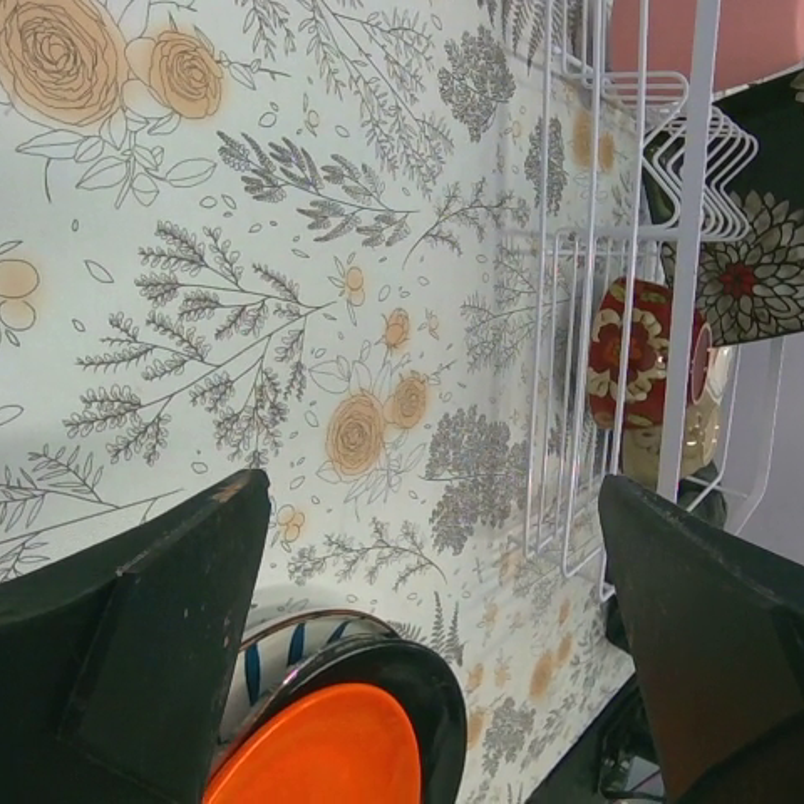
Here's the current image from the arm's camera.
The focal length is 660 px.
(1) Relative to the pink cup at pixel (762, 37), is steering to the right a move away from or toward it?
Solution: Toward
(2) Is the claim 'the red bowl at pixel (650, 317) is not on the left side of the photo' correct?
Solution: Yes
